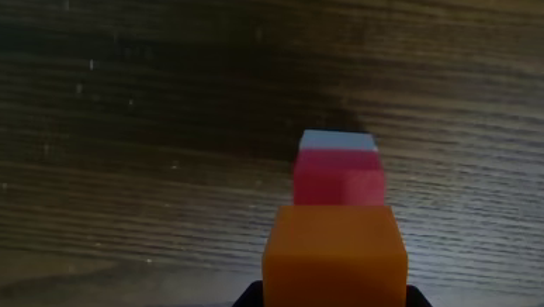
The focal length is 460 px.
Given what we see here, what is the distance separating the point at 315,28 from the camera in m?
0.17

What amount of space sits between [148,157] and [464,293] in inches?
5.51

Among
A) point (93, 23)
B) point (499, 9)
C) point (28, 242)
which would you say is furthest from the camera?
point (28, 242)

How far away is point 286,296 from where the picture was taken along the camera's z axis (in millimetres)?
86

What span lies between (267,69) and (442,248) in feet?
0.33

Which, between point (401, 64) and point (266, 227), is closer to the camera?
point (401, 64)

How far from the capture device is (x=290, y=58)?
0.17 metres

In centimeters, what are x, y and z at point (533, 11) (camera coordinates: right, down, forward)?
(9.6, -5.2, 15.5)

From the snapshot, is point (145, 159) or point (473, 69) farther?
point (145, 159)

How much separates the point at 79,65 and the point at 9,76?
0.093 ft

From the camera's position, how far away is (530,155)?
6.53 inches

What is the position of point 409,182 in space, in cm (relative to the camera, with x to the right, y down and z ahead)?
(5.5, 1.1, 17.4)

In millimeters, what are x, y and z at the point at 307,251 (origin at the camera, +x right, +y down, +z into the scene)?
(7, 18, 85)

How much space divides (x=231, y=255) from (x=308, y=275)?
11.1 cm

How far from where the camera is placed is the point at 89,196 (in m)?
0.19

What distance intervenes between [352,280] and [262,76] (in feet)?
0.35

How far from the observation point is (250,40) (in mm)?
172

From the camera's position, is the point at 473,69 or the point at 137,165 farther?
the point at 137,165

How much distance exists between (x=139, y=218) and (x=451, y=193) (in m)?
0.13

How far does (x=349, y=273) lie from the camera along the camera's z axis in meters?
0.08

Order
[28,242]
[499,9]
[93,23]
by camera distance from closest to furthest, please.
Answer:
1. [499,9]
2. [93,23]
3. [28,242]

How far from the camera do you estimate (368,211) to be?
9.9cm

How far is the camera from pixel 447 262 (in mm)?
179
